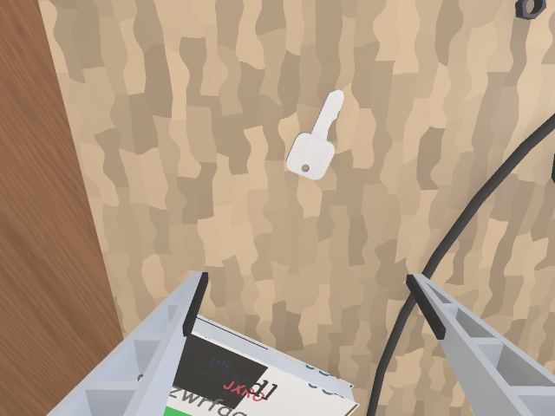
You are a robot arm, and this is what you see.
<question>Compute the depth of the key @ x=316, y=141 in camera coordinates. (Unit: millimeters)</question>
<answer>It's roughly 173mm from the lens.</answer>
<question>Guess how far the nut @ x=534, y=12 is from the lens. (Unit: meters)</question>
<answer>Roughly 0.154m from the viewpoint.</answer>
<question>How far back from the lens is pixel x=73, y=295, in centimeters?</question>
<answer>The camera is 20.7cm from pixel x=73, y=295.</answer>
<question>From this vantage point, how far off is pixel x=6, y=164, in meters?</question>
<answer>0.176m or so.</answer>
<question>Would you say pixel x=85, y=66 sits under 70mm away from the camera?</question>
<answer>nope</answer>
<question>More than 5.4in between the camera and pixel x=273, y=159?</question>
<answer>yep</answer>
